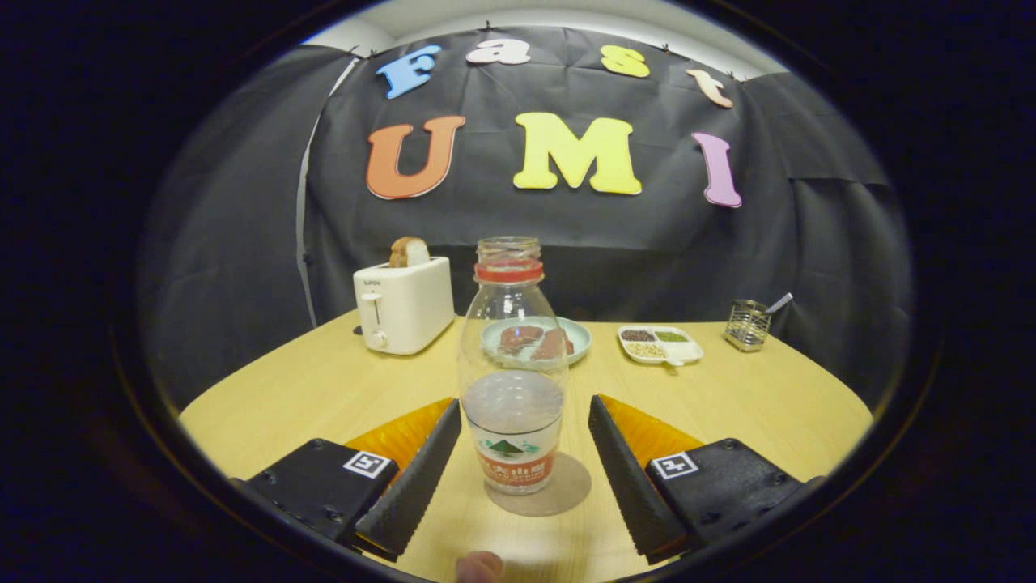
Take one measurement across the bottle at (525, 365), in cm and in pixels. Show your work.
True span ≈ 5.4 cm
Endpoints: (458, 365), (567, 365)
Apparent span = 567 - 458 = 109 px
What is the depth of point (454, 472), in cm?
19.7
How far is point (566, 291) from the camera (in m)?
0.665
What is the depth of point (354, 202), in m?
0.613
